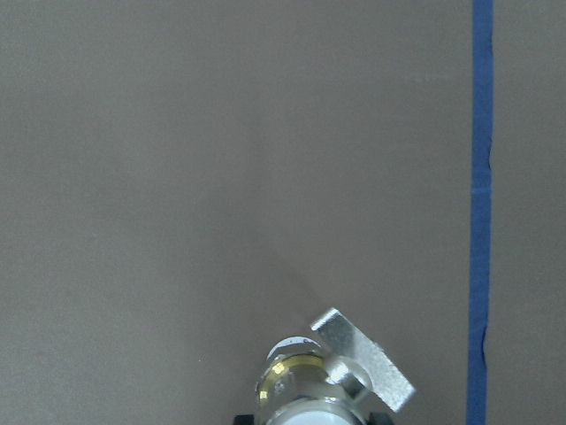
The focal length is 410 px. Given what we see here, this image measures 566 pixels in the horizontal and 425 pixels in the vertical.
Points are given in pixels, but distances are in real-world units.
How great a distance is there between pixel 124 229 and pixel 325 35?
14.3 cm

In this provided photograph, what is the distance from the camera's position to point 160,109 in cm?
21.1

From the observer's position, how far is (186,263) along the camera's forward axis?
0.708 ft

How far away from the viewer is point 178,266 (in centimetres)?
21.6

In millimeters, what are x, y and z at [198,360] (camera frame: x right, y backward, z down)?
(-45, -219, 78)

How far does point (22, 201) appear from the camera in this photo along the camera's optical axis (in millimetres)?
217

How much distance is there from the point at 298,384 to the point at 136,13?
0.636ft

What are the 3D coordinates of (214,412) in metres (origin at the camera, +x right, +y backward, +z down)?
(-0.037, -0.220, 0.106)

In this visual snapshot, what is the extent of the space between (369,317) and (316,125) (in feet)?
0.34

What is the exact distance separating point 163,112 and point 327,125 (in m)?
0.09

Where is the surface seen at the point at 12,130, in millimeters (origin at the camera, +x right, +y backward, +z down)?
(-142, -215, -44)

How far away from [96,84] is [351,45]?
13.2cm

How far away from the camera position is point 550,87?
0.20 meters

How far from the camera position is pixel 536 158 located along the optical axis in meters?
0.21

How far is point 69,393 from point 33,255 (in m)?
0.08

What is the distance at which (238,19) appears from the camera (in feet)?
0.68

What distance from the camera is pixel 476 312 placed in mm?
212

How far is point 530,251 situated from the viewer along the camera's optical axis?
209 millimetres
